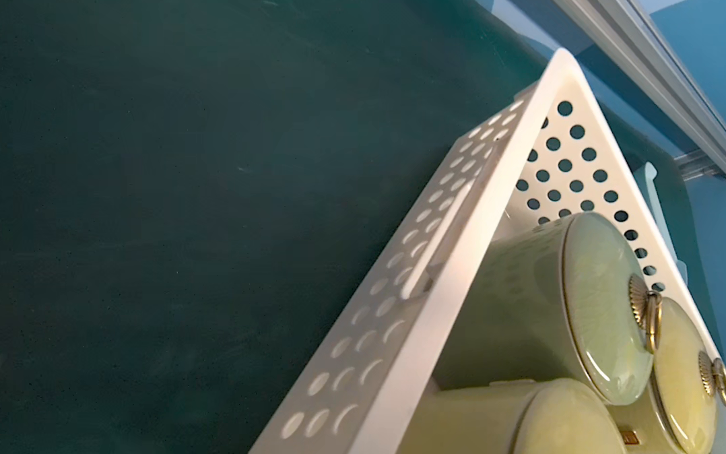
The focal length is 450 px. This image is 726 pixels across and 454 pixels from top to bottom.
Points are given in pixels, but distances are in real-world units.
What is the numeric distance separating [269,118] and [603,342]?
0.157 metres

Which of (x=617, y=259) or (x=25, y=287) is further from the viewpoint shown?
(x=617, y=259)

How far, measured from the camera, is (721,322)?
1.988 ft

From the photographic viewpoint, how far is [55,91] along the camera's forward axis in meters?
0.157

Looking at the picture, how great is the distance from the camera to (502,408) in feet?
0.433

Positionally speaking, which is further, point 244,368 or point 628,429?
point 628,429

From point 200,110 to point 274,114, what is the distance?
2.9 centimetres

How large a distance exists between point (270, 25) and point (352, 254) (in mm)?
99

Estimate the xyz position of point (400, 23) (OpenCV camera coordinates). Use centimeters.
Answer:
(2.4, -11.0, 27.1)

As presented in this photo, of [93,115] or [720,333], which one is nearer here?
[93,115]

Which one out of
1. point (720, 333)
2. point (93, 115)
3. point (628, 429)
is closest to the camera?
point (93, 115)

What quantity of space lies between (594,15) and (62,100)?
313 millimetres

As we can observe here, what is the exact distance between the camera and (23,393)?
13.3 cm

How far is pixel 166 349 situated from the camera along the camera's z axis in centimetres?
15.4

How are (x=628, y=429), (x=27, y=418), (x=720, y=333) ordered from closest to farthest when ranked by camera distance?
(x=27, y=418) < (x=628, y=429) < (x=720, y=333)

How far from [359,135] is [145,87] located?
0.291 ft

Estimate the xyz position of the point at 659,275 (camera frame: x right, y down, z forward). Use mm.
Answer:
(183, 28, 247)

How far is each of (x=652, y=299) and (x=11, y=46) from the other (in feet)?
0.787

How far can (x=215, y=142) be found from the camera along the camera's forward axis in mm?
182

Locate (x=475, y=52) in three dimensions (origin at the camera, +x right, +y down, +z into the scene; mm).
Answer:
(82, -115, 316)

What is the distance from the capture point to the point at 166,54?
0.180 metres

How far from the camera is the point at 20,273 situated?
0.140 meters

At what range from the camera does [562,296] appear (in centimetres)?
15.8
